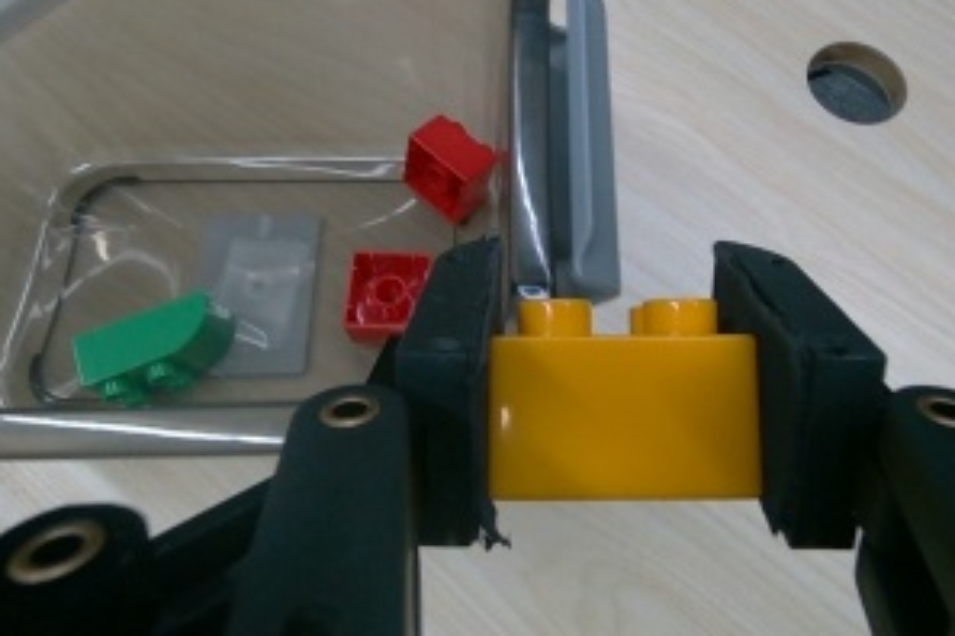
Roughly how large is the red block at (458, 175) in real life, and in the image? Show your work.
True size ≈ 4.0 cm
Edge pixels: (409, 137), (485, 196)
Size in pixels = √((485 − 409)² + (196 − 137)²) = 96 px
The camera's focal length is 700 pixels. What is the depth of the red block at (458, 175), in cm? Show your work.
Distance from the camera = focal length × true size / size in pixels = 700 × 4.0 / 96 = 29.2 cm
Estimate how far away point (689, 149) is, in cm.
33.1
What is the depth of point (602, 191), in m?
0.174
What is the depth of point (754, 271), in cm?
9.4
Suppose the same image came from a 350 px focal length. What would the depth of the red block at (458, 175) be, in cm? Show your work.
Distance from the camera = focal length × true size / size in pixels = 350 × 4.0 / 96 = 14.6 cm
